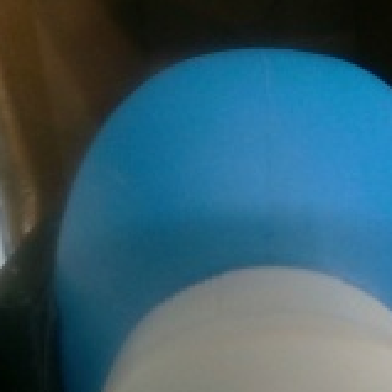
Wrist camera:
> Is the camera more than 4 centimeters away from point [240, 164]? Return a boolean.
True
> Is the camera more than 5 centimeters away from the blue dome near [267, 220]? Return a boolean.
True
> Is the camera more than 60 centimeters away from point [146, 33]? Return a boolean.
False
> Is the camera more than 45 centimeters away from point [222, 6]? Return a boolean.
False
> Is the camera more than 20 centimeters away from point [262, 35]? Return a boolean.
True
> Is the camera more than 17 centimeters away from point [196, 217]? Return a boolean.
False
